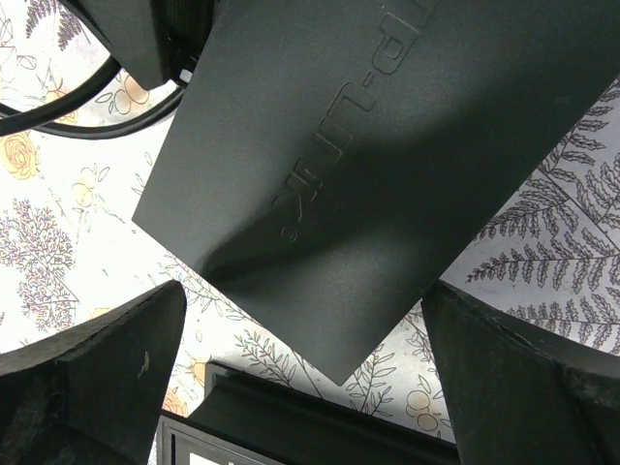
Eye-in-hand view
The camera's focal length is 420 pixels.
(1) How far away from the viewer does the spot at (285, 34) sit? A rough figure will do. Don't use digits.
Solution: five inches
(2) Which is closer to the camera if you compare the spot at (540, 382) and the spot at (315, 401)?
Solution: the spot at (540, 382)
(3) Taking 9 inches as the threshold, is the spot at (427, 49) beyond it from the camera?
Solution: nope
